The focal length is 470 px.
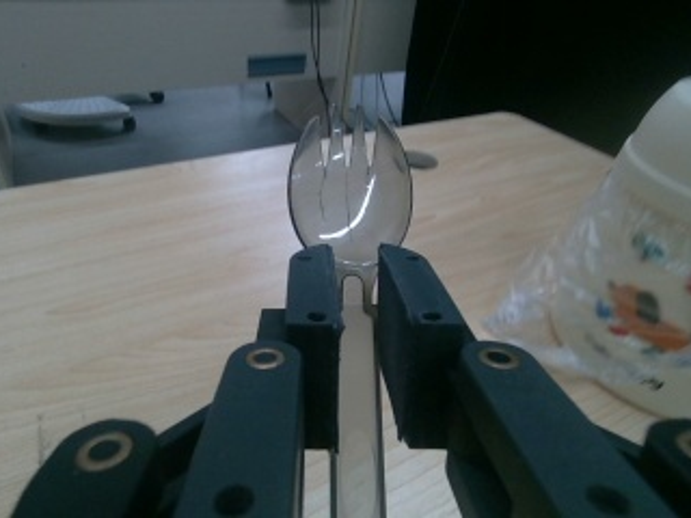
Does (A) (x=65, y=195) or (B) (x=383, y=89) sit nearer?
(A) (x=65, y=195)

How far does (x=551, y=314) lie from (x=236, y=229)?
0.801ft

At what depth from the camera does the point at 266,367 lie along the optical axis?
0.07 metres

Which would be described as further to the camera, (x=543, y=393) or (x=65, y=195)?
(x=65, y=195)

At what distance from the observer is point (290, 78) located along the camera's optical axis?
1.56 metres

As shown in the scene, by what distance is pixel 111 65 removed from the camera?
1.25 meters

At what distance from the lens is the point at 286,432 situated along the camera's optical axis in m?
0.05

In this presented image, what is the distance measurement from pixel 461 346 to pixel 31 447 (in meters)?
0.24

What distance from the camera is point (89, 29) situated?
117.2 cm

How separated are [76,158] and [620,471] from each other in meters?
1.84

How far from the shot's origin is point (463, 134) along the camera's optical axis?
0.62m

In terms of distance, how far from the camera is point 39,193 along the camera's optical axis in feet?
1.29

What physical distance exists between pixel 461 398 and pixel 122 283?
0.30m

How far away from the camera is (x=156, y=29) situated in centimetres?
125.6

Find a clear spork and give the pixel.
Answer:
(348, 195)

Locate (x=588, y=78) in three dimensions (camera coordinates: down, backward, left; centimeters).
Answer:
(-43.3, -116.9, -57.9)

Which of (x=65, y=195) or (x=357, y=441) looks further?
(x=65, y=195)

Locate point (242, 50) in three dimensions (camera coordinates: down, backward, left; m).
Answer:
(-0.643, -1.421, 0.318)
